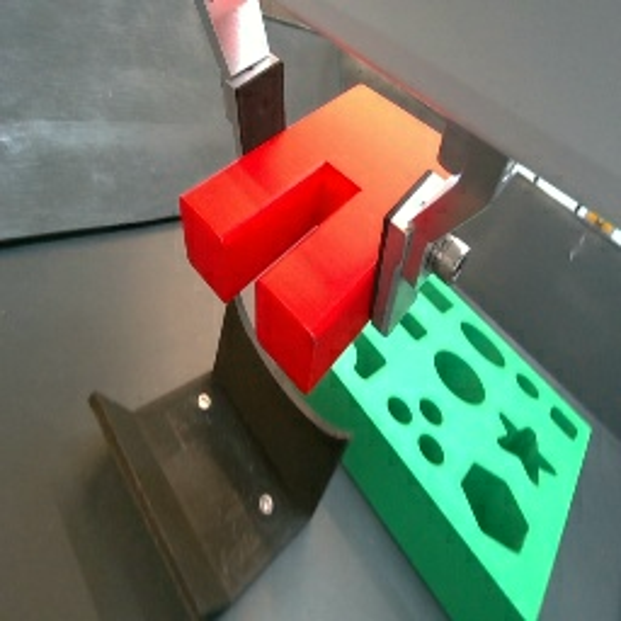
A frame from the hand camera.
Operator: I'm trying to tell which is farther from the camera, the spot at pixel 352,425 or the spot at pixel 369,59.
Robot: The spot at pixel 352,425, I'd say.
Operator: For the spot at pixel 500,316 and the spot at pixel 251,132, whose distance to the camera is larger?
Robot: Looks like the spot at pixel 500,316.
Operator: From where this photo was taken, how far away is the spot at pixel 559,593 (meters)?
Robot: It's about 0.31 meters away.
